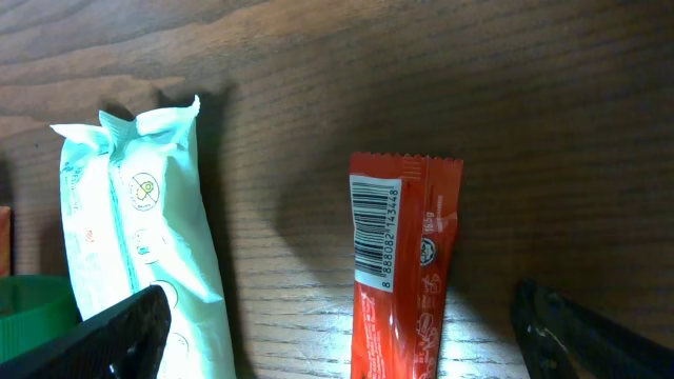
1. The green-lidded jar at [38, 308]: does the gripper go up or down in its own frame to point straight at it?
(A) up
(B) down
B
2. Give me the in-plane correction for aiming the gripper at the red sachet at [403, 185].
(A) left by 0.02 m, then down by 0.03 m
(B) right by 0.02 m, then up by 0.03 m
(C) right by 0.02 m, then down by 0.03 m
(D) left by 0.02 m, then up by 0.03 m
B
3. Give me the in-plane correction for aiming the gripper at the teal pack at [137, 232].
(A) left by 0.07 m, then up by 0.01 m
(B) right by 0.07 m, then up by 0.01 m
A
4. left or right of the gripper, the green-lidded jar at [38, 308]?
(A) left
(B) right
A
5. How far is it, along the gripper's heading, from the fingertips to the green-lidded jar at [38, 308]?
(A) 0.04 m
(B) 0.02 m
A
